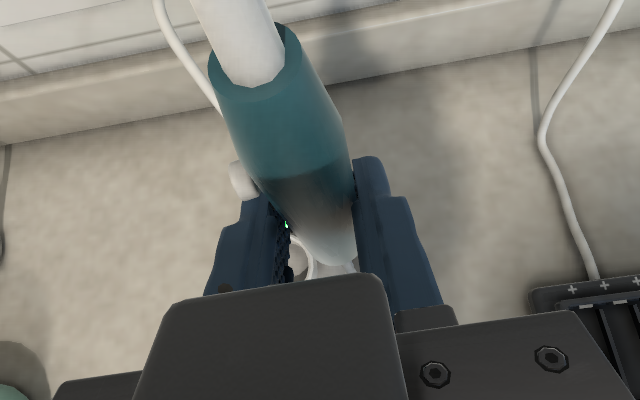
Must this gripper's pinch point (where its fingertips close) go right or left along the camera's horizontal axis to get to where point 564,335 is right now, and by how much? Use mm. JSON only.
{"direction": "right", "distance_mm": 40}

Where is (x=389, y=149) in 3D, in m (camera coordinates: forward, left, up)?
(0.302, -0.051, 0.037)

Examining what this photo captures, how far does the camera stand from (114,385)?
75mm

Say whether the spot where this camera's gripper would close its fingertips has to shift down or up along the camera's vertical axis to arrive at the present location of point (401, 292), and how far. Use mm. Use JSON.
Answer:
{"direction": "down", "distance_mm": 22}

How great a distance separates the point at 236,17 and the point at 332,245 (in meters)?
0.111

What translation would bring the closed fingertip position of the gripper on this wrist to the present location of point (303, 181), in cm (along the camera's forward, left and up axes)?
(-6.1, 0.4, 0.3)

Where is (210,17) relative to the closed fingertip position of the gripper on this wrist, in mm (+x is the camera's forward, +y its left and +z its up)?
(-99, 16, 25)

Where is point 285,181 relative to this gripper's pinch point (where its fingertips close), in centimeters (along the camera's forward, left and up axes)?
(-6.2, 0.8, 0.3)

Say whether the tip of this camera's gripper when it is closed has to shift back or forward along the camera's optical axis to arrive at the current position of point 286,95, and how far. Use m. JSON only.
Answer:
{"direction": "back", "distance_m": 0.085}

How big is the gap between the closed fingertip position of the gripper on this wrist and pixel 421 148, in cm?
16.3

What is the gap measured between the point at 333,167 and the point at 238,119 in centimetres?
3.1

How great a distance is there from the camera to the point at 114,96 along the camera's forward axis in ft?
1.000

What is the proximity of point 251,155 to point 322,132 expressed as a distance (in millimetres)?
16

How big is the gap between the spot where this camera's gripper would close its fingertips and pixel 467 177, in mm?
166

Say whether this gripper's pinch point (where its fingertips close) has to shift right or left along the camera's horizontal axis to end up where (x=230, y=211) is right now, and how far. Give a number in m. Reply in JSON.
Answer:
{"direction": "left", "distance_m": 0.066}

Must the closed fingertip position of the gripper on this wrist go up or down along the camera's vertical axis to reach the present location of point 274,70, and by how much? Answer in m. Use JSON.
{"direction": "up", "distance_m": 0.022}

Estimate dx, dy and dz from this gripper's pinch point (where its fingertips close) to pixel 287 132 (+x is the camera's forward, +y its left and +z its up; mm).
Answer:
(-77, 6, 12)

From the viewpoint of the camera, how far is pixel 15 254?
318mm

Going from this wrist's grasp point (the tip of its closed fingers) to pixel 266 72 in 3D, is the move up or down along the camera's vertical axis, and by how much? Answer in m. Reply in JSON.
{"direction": "up", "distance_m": 0.021}

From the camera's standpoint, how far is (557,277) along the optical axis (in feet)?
0.847
